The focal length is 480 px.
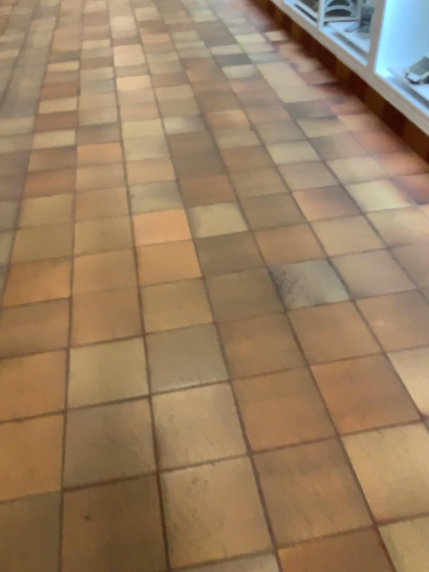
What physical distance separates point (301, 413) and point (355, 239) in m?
0.88

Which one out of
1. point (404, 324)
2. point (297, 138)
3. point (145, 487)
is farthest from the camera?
point (297, 138)

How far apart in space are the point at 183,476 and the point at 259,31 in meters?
4.04

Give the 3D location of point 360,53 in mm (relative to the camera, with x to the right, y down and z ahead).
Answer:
(918, -1421, 3018)

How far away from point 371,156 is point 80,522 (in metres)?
2.14

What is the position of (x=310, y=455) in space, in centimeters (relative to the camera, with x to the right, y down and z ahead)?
(26, 48, 131)

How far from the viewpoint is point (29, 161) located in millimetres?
2637

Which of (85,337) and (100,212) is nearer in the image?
(85,337)

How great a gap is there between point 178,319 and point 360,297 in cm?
66

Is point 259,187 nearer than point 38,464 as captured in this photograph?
No

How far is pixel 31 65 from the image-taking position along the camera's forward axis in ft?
12.6

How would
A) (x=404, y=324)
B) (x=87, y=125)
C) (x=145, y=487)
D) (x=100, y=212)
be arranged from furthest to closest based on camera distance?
(x=87, y=125) > (x=100, y=212) > (x=404, y=324) > (x=145, y=487)

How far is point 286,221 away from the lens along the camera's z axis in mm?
2117

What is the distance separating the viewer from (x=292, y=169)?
2.44m

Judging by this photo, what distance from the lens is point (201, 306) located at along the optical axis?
1.75 meters

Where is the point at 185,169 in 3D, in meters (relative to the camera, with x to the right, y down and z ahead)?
(-0.15, -0.57, 2.48)

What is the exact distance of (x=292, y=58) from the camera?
3697 mm

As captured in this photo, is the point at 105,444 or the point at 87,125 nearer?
the point at 105,444

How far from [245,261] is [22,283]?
0.88 m

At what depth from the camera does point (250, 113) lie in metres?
2.95

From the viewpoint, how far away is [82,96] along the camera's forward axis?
3291 mm

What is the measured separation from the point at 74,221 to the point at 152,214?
0.35m

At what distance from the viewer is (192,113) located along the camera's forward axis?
2988 millimetres
